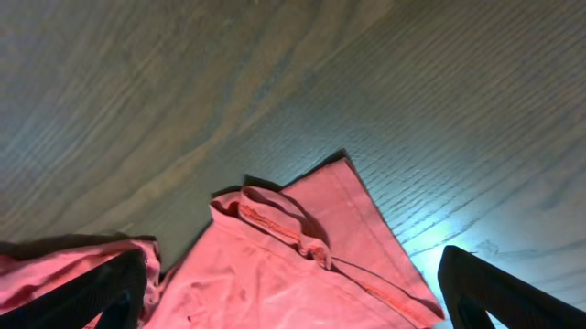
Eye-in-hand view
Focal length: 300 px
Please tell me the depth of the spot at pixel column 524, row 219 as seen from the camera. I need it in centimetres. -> 21.5 centimetres
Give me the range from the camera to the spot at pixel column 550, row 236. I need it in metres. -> 0.216 metres
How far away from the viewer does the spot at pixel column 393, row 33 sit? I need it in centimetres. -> 19.0 centimetres
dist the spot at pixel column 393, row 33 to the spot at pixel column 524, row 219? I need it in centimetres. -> 16.5 centimetres
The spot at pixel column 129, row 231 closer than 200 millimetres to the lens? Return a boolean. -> false
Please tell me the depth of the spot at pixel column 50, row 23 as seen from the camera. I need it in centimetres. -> 22.5 centimetres
